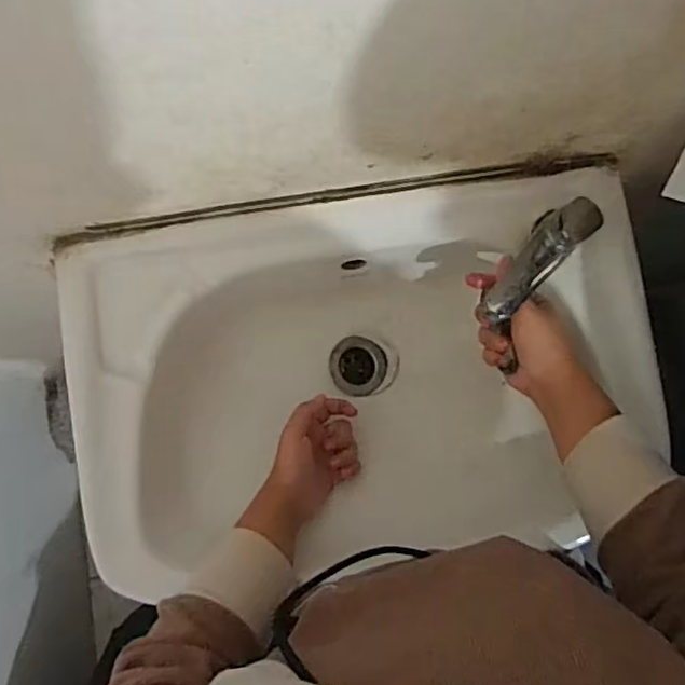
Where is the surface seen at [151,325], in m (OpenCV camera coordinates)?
(-0.167, -0.015, 0.596)

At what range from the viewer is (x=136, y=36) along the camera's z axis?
334 mm

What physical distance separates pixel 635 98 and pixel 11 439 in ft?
3.52

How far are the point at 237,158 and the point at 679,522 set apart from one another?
15.82 inches

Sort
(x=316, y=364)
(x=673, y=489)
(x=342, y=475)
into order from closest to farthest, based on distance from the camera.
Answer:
(x=673, y=489) → (x=342, y=475) → (x=316, y=364)

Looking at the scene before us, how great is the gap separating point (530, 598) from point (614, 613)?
44 mm

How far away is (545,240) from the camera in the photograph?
566 millimetres

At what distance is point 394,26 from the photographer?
0.35 meters

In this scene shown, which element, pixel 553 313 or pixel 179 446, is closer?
pixel 553 313

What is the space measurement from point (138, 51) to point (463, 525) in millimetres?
527

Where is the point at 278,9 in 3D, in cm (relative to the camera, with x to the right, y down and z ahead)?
(-3.1, -16.6, 33.0)

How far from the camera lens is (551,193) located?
0.58 m

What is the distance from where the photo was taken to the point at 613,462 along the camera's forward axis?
1.560ft

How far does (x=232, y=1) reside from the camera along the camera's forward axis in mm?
321

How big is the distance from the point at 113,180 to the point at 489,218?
31.4 centimetres

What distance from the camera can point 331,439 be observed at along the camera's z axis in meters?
0.65

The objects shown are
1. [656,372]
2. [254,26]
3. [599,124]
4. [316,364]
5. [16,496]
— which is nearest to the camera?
[254,26]

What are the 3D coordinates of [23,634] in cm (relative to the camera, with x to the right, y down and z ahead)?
(-52.5, 48.4, 114.5)

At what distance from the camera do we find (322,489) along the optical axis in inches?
24.87

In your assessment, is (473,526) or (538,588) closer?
(538,588)

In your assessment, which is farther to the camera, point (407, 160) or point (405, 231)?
point (405, 231)

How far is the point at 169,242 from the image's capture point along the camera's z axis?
58.3 centimetres

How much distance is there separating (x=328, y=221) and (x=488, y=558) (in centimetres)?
33.9
